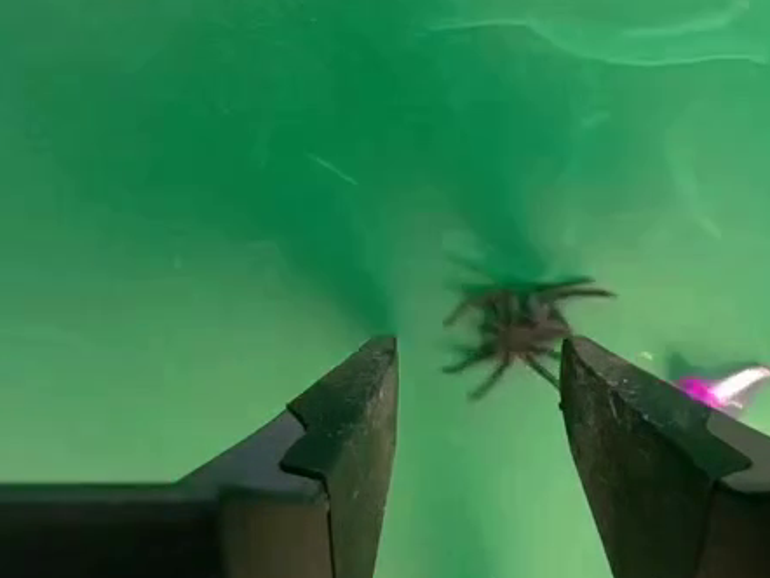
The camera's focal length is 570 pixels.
Fingertips to the black spider @ column 514, row 324: how far (centimetres)? A rough figure will do. Just the number.
1

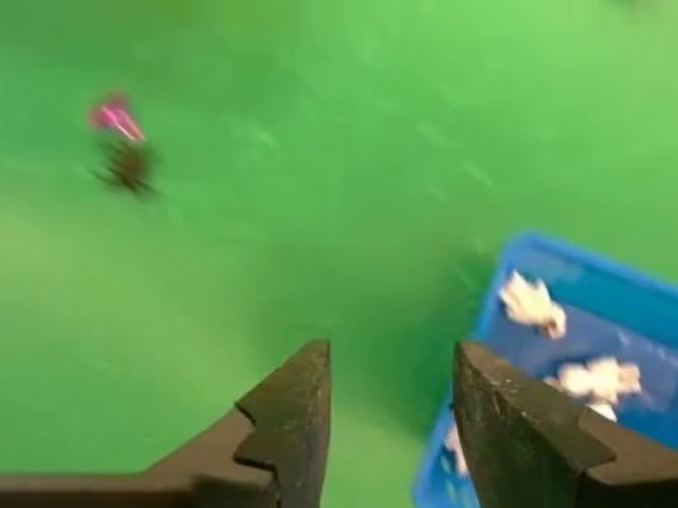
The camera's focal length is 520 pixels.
Fingertips to the black trinket @ column 122, row 144: how far (centimetres)? A rough figure will do. Just the number.
21

